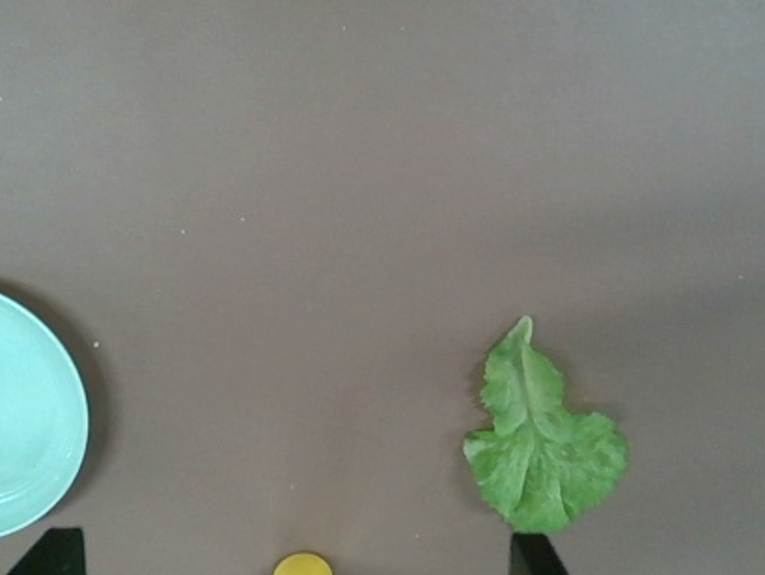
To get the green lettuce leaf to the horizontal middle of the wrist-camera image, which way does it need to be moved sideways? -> left
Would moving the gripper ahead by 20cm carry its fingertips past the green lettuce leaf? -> nope
